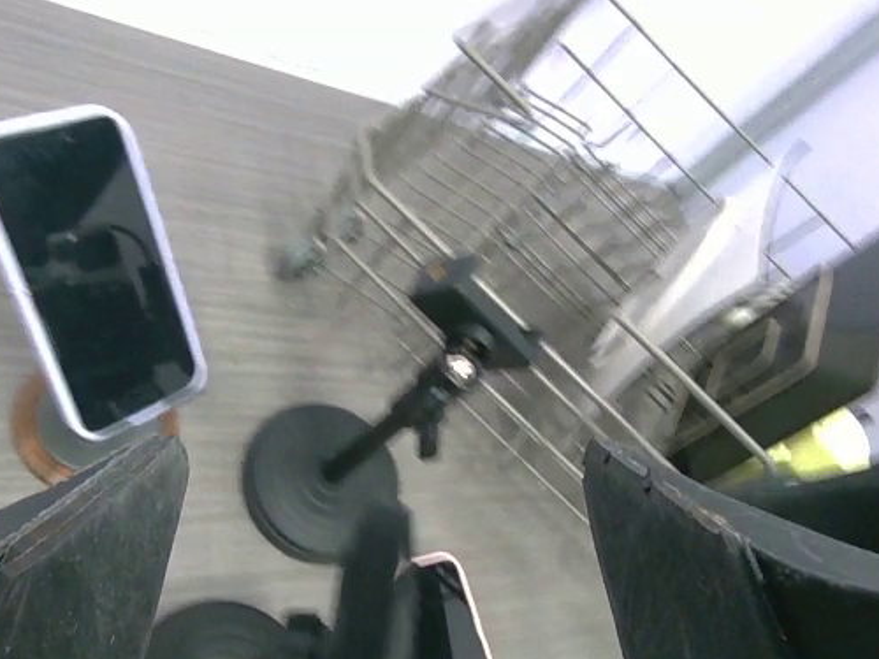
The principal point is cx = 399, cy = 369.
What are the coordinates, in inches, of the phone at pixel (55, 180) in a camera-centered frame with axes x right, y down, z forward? (-6.0, -3.3, 12.0)
